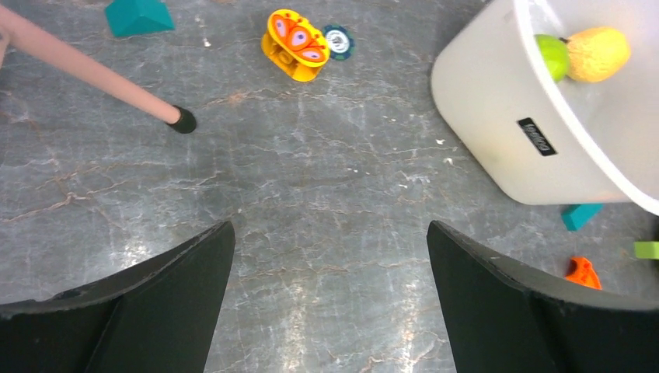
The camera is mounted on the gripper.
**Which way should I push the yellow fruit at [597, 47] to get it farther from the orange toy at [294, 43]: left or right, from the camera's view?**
Right

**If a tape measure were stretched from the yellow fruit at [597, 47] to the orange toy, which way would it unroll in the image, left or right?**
Left

